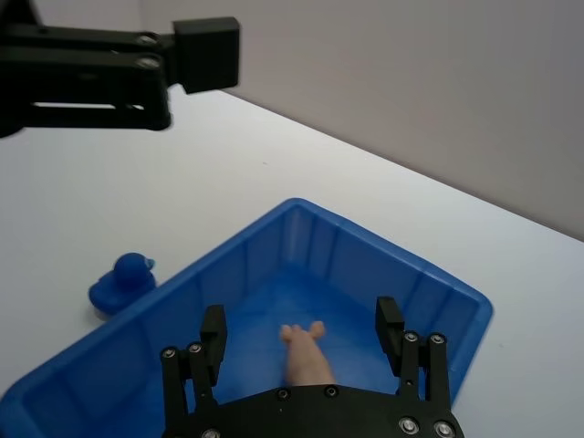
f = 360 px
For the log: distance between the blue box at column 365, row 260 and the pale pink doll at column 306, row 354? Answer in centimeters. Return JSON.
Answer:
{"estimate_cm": 10}
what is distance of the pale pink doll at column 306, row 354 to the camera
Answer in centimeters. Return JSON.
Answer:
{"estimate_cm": 23}
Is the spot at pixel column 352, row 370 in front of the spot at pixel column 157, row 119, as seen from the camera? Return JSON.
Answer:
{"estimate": false}
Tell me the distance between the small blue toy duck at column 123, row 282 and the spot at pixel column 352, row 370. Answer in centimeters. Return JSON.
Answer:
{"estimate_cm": 19}
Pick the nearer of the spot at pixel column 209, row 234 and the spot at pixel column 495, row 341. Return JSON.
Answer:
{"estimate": "spot at pixel column 495, row 341"}
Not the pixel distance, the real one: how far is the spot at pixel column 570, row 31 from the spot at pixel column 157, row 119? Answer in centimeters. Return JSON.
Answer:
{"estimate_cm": 43}
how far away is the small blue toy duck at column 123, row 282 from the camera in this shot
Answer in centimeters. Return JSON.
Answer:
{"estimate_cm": 28}
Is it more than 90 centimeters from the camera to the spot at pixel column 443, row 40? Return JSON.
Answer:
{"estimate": false}
